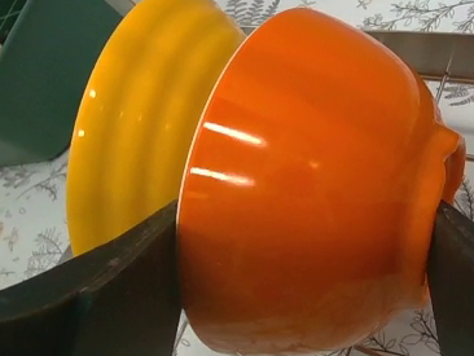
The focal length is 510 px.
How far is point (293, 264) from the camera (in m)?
0.123
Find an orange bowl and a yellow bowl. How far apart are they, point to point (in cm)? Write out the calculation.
Orange bowl: pixel (325, 159), depth ~ 12.2 cm
Yellow bowl: pixel (158, 69), depth ~ 15.7 cm
Offset across the image ~ 5.8 cm
Depth offset = 15.7 - 12.2 = 3.5 cm
Distance = sqrt(offset across the image**2 + depth offset**2) = sqrt(5.8**2 + 3.5**2) = 6.8 cm
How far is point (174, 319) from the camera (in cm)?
12.8
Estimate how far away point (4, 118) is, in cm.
36.1
